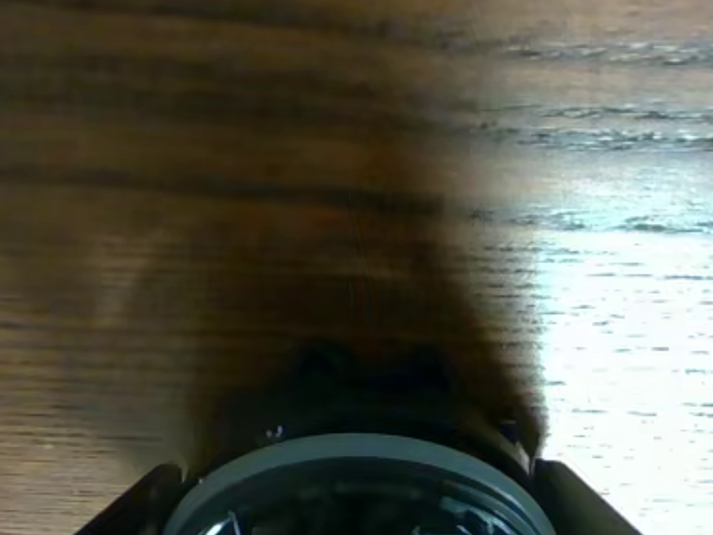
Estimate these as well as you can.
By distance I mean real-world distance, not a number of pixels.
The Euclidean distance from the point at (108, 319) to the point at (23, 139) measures 0.027 metres.
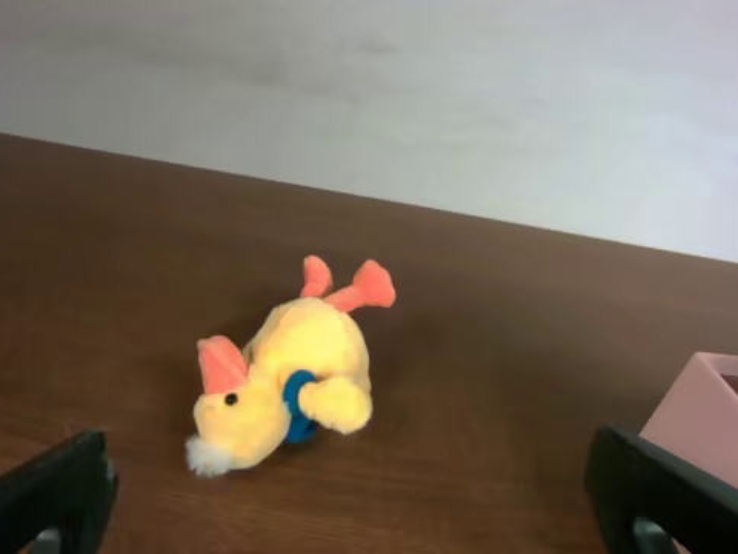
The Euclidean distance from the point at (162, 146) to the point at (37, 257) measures 0.248 metres.
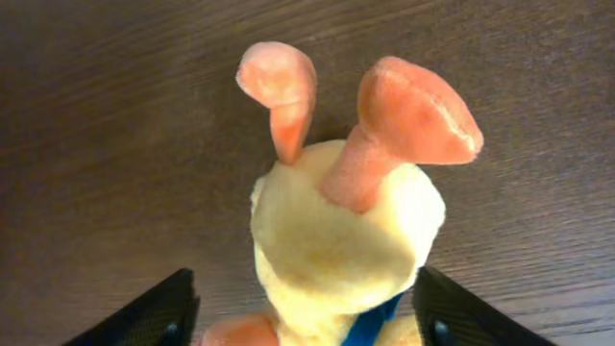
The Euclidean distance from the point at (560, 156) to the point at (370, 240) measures 0.103 metres.
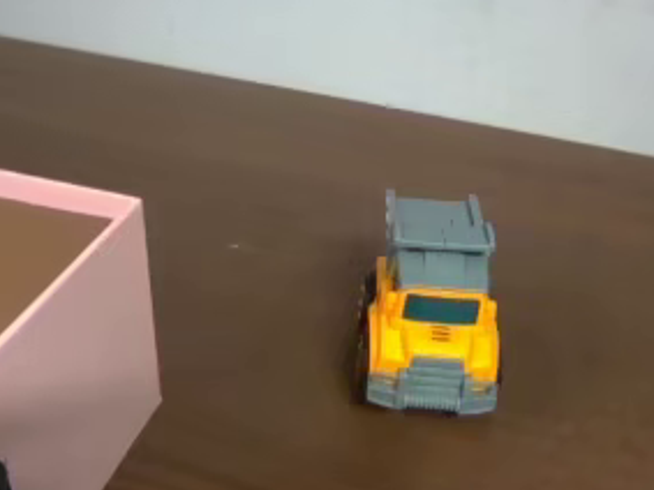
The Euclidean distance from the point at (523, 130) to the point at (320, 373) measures 0.341 metres.
